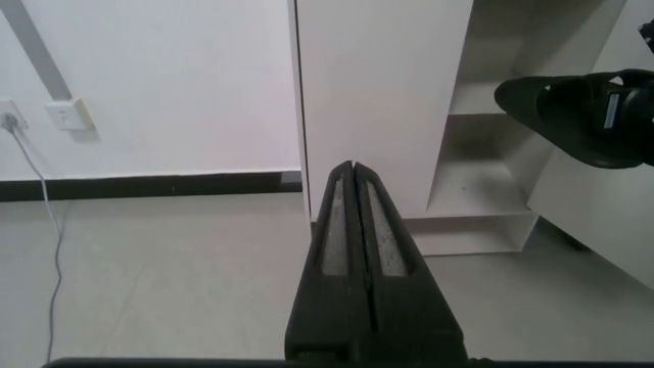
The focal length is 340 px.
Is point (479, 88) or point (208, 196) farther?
point (208, 196)

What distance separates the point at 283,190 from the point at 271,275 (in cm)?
25.0

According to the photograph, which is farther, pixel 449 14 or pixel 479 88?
pixel 479 88

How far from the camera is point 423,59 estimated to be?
463 millimetres

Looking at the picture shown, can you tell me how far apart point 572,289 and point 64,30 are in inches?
45.95

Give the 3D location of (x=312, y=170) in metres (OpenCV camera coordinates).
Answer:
(-0.020, -0.032, 0.571)

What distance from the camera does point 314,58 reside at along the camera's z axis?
45.2 cm

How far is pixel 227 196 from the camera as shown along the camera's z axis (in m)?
0.872

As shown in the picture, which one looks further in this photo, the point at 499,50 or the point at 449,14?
the point at 499,50

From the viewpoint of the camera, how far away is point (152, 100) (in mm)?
736

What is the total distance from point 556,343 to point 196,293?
708mm

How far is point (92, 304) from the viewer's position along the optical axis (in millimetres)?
671

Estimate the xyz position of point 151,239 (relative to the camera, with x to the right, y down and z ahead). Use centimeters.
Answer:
(-40.8, 12.1, 78.4)

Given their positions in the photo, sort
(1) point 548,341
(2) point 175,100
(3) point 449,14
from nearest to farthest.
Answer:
(3) point 449,14
(1) point 548,341
(2) point 175,100

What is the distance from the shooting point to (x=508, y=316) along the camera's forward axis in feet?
2.139

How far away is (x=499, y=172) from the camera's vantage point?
2.459ft

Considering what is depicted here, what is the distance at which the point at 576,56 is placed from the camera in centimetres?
52.8

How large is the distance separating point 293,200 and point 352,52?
475mm

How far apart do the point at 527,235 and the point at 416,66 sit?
19.26 inches

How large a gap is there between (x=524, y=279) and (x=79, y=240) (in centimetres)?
102.6

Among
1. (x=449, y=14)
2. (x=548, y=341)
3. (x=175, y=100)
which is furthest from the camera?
(x=175, y=100)

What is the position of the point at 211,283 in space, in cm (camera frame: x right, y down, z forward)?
(-23.8, 20.1, 70.0)

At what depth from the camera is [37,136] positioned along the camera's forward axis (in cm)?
77.4
